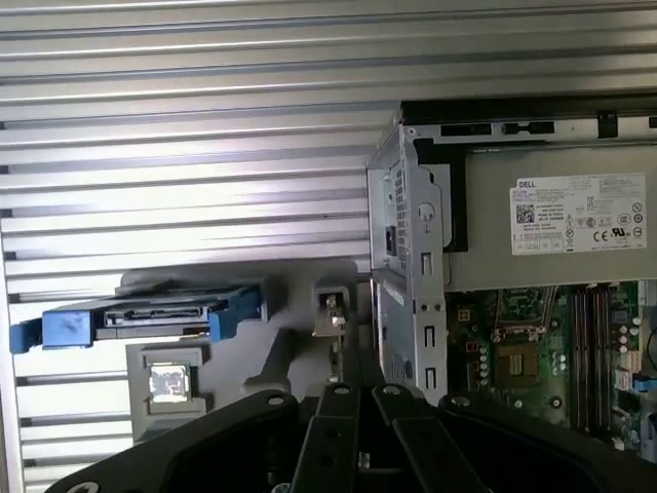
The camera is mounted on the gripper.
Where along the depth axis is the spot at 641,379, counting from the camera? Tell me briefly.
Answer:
Depth: 36.1cm.
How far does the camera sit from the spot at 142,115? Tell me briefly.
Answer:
About 37.0cm.
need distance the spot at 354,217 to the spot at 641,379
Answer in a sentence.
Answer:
The distance is about 29.7cm.
